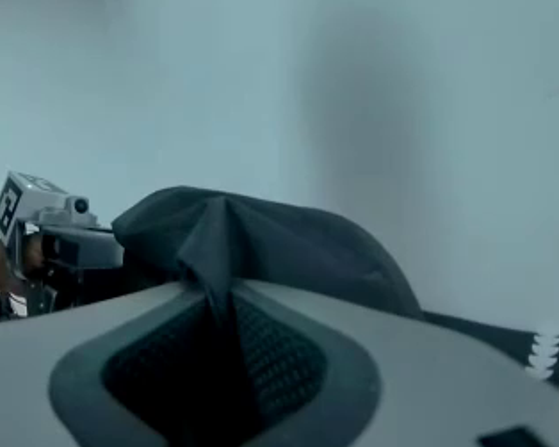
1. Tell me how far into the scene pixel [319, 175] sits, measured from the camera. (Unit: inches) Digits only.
23.4
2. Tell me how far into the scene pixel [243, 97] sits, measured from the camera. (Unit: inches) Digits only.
25.6
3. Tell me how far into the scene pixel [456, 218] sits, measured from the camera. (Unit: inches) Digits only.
16.8
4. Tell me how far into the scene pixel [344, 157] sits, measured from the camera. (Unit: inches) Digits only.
20.9
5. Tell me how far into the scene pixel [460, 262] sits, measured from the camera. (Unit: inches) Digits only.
17.8
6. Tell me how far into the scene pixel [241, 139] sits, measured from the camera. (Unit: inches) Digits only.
28.8
